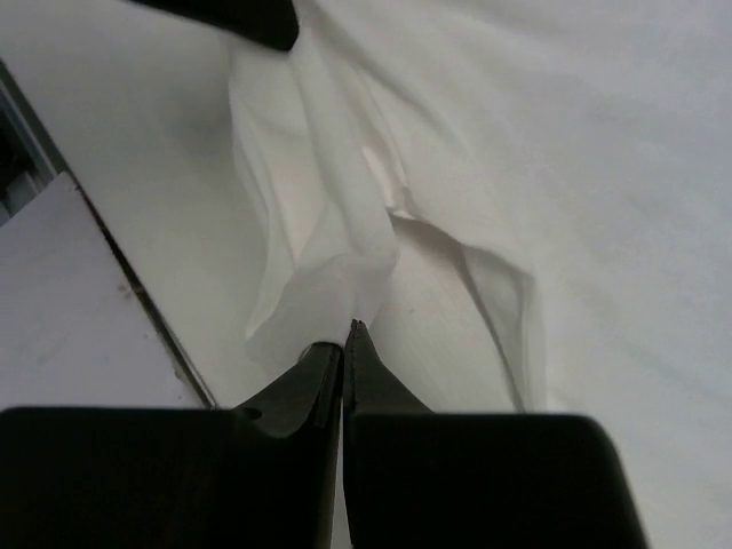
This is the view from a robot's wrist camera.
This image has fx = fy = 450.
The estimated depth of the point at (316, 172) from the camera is 23.5 centimeters.
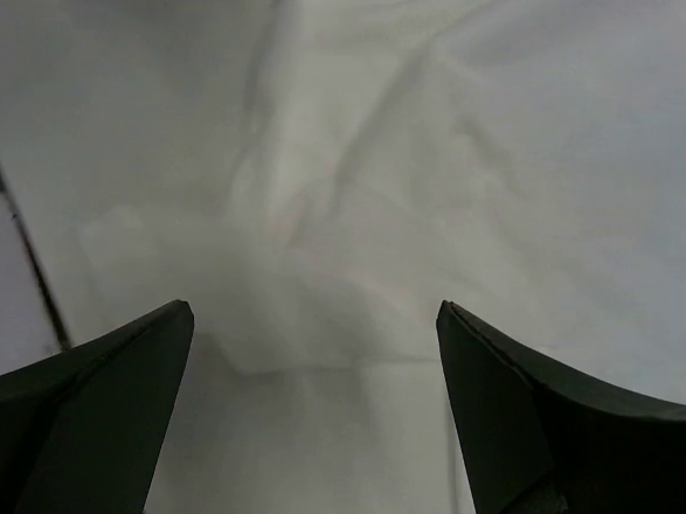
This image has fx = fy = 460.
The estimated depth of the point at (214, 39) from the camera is 25.2 centimeters.
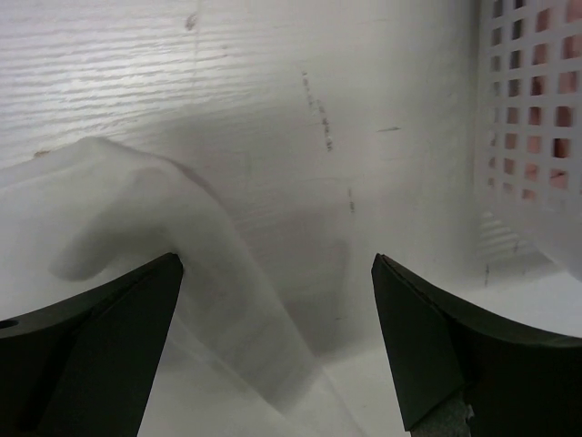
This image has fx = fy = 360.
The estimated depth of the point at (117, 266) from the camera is 14.6 centimeters.
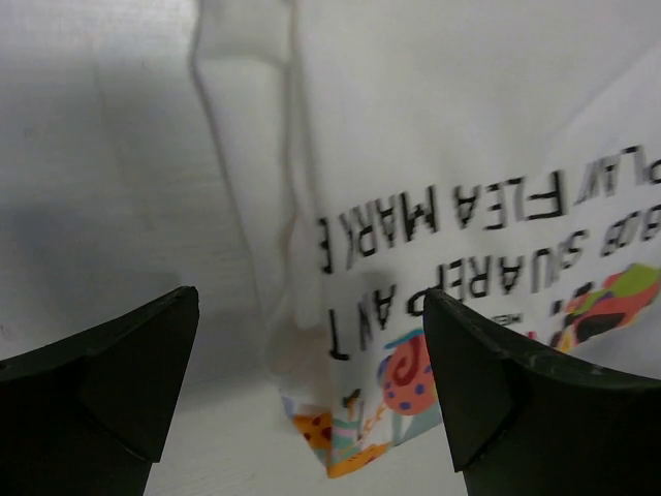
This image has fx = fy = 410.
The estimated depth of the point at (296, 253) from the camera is 18.3 centimeters.
